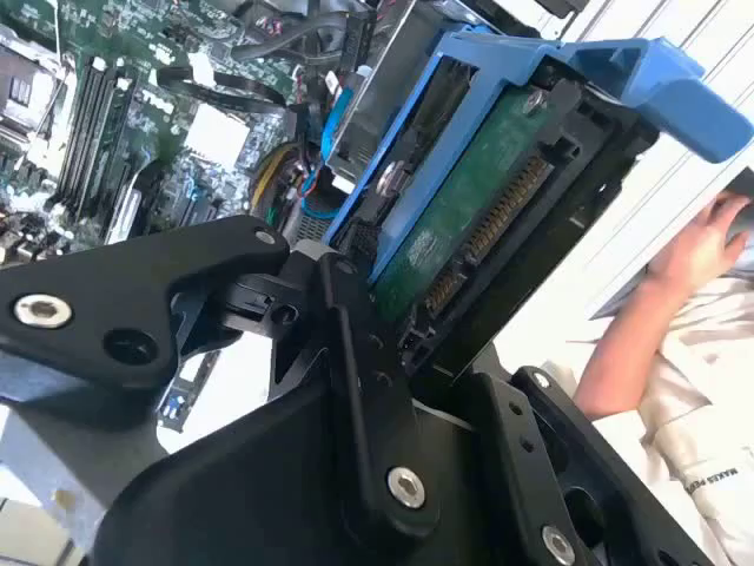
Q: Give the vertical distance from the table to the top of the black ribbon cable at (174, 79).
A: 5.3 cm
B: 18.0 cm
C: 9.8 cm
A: B
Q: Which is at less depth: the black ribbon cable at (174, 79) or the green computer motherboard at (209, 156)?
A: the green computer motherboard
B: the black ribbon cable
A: B
